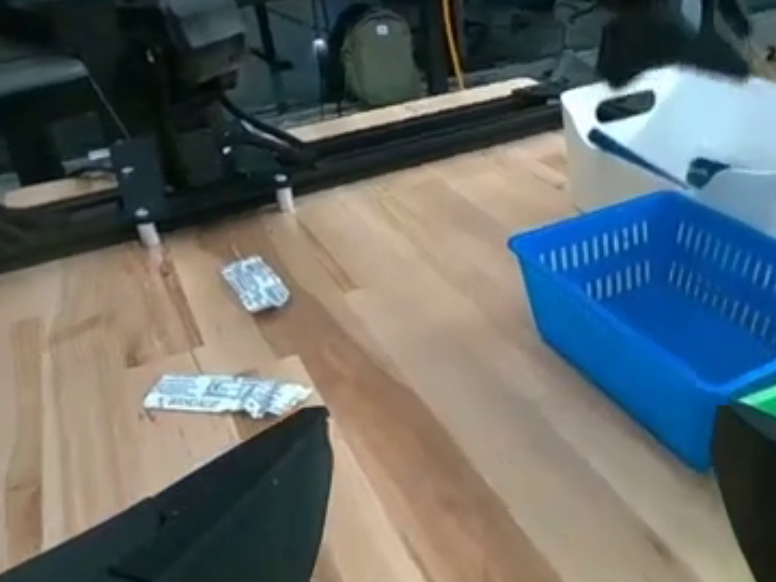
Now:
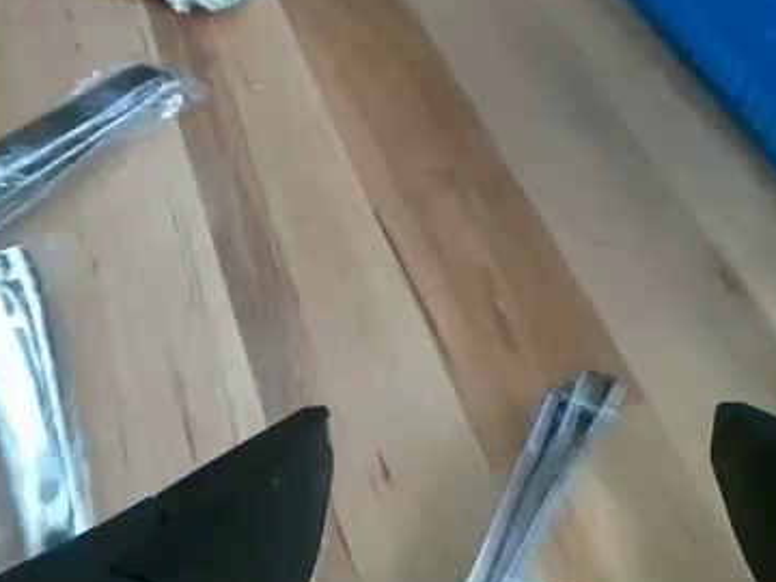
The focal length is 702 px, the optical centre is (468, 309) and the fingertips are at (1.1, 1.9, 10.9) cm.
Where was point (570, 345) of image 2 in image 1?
out of view
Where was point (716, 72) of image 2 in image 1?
[625, 400]
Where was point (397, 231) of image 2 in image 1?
[418, 549]
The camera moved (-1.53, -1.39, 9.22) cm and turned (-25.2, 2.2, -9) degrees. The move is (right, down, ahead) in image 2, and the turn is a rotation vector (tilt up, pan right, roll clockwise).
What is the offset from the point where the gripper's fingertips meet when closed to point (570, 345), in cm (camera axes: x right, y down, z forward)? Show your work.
In image 1: out of view, so can't triangulate
Estimated depth ≈ 17.9 cm
Right of the camera = (x − centre x) × depth / focal length = (570 − 468) × 17.9 / 702 = 2.6 cm
Down from the camera = (y − centre y) × depth / focal length = (345 − 309) × 17.9 / 702 = 0.9 cm
From the fingertips = (right, down, depth) − fingertips = (2.6, 0.9, 17.9) − (1.1, 1.9, 10.9) = (1.5, -1.0, 7.0) cm
Between the fingers? no
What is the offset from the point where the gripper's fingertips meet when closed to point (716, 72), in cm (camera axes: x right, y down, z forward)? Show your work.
In image 1: (625, 400)
Lens distortion: small
With the camera's turn undone = (625, 400) rotated by (25.2, -2.2, 9) degrees = (610, 108)
Shift in x = 610 − 716 = -106 px
Pixels from centre = 610 − 468 = 142 px
Depth = (focal length × move right − pixels from centre × move ahead) / shift = (702 × (-1.53) − 142 × 9.22) / (-106) = (-1074.06 − 1309.24) / (-106) = -2383.3 / (-106) = 22.5 cm
Right of the camera = (x − centre x) × depth / focal length = (716 − 468) × 22.5 / 702 = 7.9 cm
Down from the camera = (y − centre y) × depth / focal length = (72 − 309) × 22.5 / 702 = -7.6 cm
From the fingertips = (right, down, depth) − fingertips = (7.9, -7.6, 22.5) − (1.1, 1.9, 10.9) = (6.8, -9.5, 11.6) cm
Between the fingers? no
